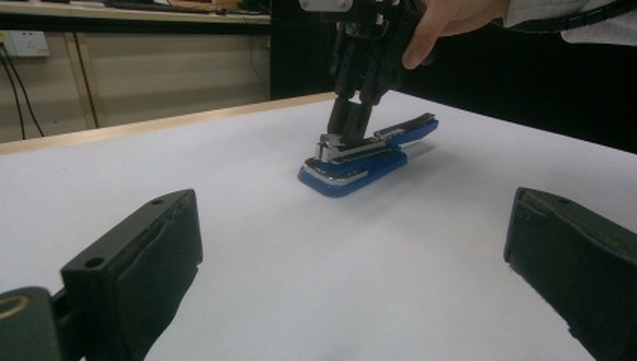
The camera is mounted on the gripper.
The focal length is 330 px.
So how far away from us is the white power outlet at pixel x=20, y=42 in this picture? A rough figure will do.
44 in

